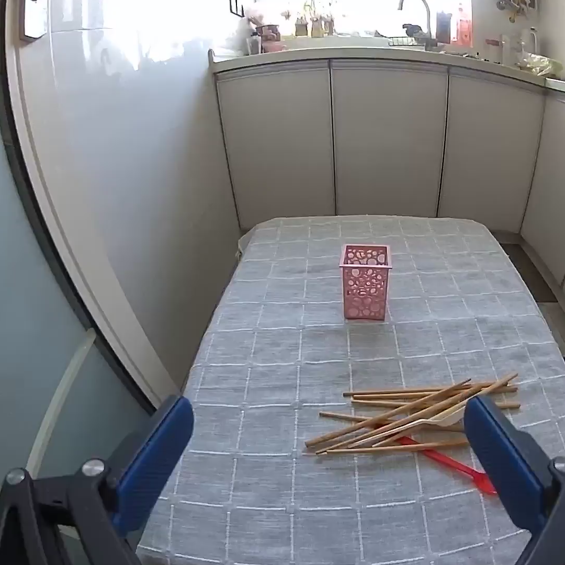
Input: What is the longest dimension of the pink perforated plastic holder, in centimeters? Digits only.
Output: 11.7
Input: need width of the pink perforated plastic holder
(Unit: centimeters) Digits only.
Output: 6.6
Input: I want to know how far the grey checked worktop cloth at pixel (253, 514) is from the pink perforated plastic holder at pixel (358, 281). (Unit: centimeters) Digits only.
Output: 33.7
Input: camera to the pink perforated plastic holder distance pls
(Unit: centimeters) Digits only.
Output: 46.5
Input: Tell me the distance from the viewpoint to the grey checked worktop cloth. (Unit: centimeters) Digits only.
Output: 28.6
